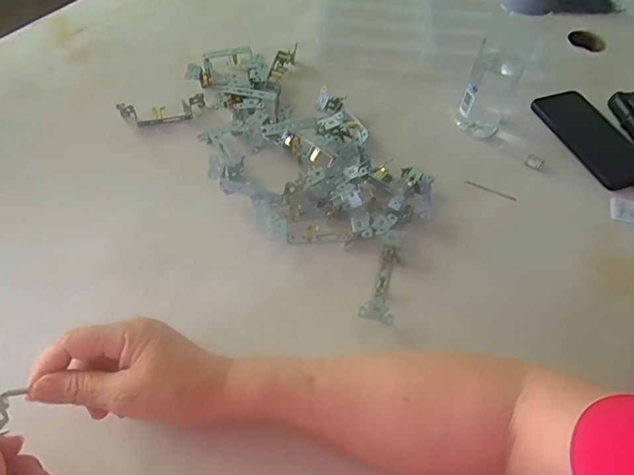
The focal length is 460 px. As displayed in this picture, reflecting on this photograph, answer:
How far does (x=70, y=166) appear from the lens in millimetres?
533

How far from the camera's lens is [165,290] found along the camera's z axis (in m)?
0.455

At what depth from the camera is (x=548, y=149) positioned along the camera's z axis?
0.590 metres

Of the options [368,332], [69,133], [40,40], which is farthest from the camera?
[40,40]

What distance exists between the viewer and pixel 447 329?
1.448 ft

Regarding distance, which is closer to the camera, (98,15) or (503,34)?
(503,34)

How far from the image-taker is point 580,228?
523 millimetres

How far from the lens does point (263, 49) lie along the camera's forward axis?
69.0 cm

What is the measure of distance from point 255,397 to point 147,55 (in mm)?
561

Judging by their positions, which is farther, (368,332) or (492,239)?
(492,239)

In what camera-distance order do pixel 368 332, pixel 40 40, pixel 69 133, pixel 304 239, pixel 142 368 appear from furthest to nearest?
pixel 40 40, pixel 69 133, pixel 304 239, pixel 368 332, pixel 142 368

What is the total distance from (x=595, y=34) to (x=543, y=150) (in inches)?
14.42

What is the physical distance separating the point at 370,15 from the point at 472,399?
25.00 inches

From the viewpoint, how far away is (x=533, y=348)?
17.16 inches

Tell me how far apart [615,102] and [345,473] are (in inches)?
23.84

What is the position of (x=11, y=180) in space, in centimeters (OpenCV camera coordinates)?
(-34.2, -6.4, 51.9)

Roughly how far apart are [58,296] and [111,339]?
14.3cm

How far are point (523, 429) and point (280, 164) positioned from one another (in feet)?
1.240

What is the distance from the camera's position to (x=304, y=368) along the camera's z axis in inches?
13.71

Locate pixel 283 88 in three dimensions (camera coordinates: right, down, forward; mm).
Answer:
(-47, -208, 646)

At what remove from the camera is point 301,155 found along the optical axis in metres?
0.558

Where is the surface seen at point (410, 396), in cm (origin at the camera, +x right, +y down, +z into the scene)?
(6.7, 11.4, 33.1)
